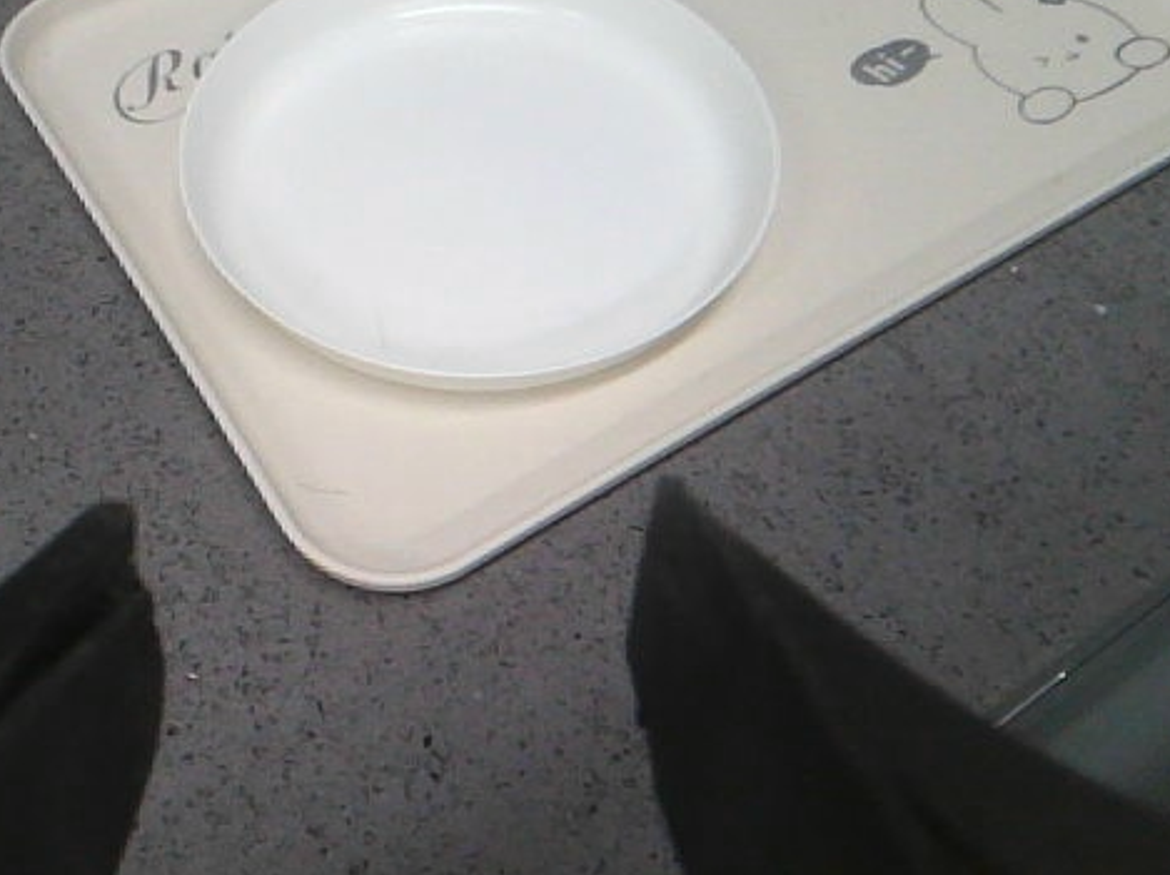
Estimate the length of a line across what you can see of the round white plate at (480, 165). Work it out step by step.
Actual size ~ 18.0 cm
Edge pixels: (180, 168), (777, 168)
Apparent size = 777 - 180 = 597 px
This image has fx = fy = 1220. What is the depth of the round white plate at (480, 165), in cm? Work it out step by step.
Depth = focal length * actual size / apparent size = 1220 * 18.0 / 597 = 36.8 cm
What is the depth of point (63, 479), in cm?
32.9
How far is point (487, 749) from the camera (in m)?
0.28
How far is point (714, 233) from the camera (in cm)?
36.8
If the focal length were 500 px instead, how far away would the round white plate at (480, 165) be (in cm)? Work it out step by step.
Depth = focal length * actual size / apparent size = 500 * 18.0 / 597 = 15.1 cm
